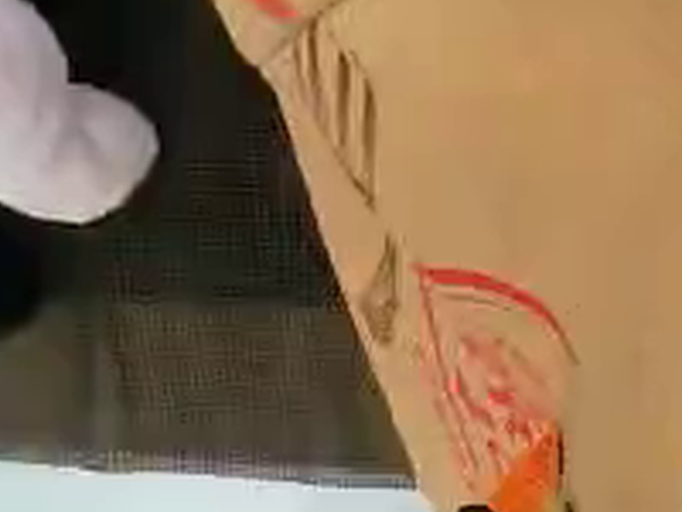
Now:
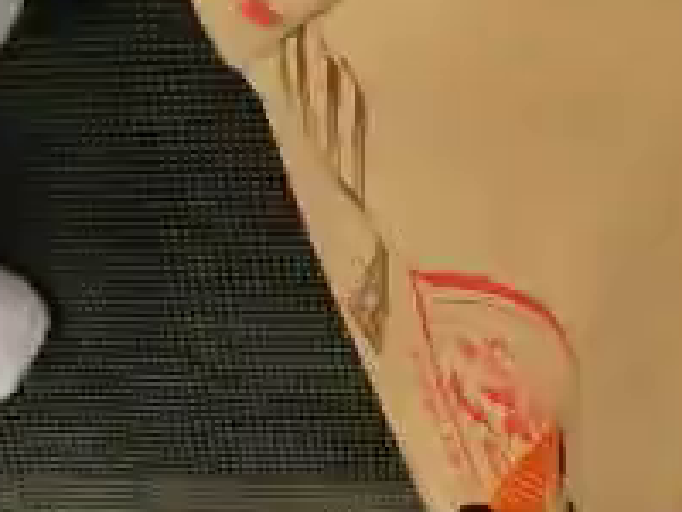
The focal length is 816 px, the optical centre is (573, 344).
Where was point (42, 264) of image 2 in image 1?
[152, 97]
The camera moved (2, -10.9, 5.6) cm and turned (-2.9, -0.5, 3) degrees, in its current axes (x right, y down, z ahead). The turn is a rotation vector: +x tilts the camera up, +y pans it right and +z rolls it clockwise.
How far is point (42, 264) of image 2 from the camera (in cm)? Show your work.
Match in image 1: (152, 97)
Lens distortion: small
Corrected for the turn = (152, 97) rotated by (2.9, 0.5, -3) degrees = (141, 75)
Parallax in y = 75 - 264 = -189 px
Pixels from centre = 75 - 344 = -269 px
Depth = (focal length * move down - pixels from centre * move ahead) / parallax = (816 * (-10.9) - (-269) * 5.6) / (-189) = (-8894.4 - (-1506.4)) / (-189) = -7388 / (-189) = 39.1 cm
